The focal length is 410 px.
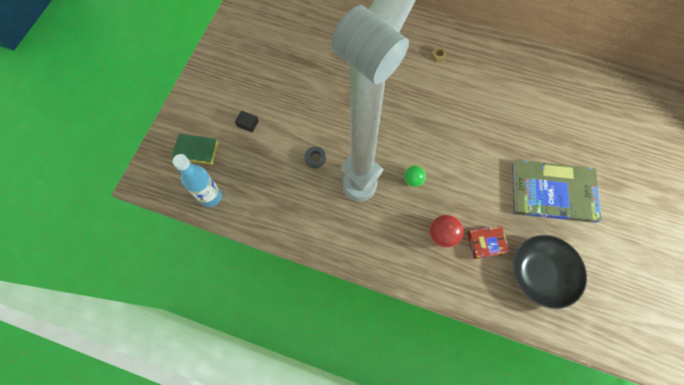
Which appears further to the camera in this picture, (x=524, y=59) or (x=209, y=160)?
(x=524, y=59)

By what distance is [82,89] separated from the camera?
200.3cm

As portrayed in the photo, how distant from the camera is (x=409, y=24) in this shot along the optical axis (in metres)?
1.299

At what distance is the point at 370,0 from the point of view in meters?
1.327

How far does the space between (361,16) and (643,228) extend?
100.6 centimetres

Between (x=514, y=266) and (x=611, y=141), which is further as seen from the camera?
(x=611, y=141)

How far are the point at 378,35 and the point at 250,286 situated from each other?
4.579ft

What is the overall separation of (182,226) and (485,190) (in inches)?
50.30

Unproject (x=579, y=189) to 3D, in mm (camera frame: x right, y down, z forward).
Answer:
(629, -7, 1098)

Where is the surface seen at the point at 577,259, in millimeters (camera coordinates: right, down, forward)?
(582, 165, 1025)

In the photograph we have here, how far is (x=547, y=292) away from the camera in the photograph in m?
1.026

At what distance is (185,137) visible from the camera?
1125 millimetres

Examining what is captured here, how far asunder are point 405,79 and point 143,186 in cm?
79.7

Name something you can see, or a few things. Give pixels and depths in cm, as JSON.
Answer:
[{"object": "bottle", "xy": [198, 181], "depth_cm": 94.6}, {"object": "block", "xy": [246, 121], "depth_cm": 114.1}, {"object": "book", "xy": [556, 191], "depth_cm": 109.5}, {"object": "ball", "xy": [414, 176], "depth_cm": 106.8}]

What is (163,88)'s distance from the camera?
201.4 centimetres

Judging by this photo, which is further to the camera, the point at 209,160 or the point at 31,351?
the point at 31,351

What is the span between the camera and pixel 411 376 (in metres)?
1.606

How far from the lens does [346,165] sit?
0.984 metres
